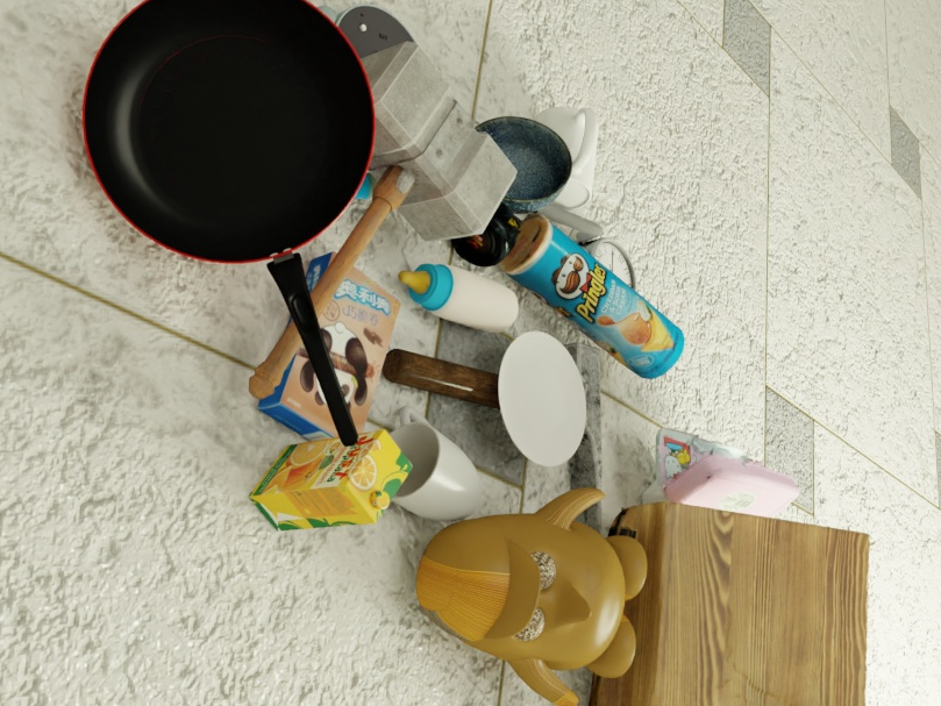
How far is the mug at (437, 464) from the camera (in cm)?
95.3
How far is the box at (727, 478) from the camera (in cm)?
122.3
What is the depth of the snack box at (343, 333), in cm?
90.6
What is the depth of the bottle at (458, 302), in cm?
102.2
